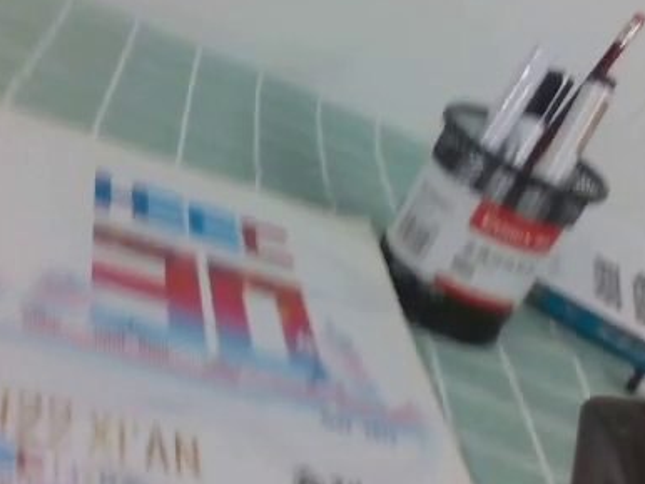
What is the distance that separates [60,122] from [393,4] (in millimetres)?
315

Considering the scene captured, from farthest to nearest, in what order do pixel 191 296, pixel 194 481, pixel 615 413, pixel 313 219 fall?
pixel 313 219 > pixel 191 296 > pixel 194 481 > pixel 615 413

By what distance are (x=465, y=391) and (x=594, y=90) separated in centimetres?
16.9

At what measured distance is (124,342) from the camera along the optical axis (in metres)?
0.37

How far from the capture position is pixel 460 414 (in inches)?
19.16

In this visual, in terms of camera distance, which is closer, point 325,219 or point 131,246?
point 131,246

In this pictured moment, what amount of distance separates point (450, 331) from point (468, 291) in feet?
0.09

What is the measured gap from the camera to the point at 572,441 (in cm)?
51.8

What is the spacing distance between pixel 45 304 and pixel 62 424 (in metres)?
0.07

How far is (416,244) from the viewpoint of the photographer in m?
0.54

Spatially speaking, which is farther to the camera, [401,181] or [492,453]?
[401,181]

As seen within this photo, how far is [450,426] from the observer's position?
470mm

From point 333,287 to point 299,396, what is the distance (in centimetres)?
10.4

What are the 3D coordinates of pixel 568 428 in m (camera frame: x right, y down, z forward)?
(0.126, 0.096, 0.529)

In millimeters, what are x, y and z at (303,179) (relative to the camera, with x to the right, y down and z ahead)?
(-12, -41, 656)

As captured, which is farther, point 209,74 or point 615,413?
point 209,74

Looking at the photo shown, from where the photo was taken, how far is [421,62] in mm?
800

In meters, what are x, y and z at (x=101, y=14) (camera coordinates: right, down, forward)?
(-0.168, -0.173, 0.765)

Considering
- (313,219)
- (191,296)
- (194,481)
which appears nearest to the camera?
(194,481)

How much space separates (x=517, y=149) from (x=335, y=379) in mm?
176

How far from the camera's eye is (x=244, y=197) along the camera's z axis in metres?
0.54

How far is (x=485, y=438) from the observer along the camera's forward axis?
0.48 meters

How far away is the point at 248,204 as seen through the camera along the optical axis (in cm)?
53.5
